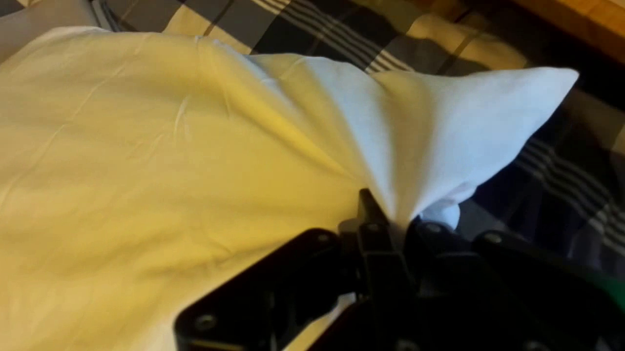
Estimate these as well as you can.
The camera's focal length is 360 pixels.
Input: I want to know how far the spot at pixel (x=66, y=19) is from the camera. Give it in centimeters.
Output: ~53.5 centimeters
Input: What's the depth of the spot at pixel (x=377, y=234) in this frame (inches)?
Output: ~4.9 inches
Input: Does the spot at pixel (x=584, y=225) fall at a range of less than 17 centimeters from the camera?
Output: no
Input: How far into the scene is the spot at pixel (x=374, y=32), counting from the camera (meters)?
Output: ~0.473 meters
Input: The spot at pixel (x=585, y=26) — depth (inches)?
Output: ~13.6 inches
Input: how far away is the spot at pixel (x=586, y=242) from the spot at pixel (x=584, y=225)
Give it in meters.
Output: ~0.017 meters
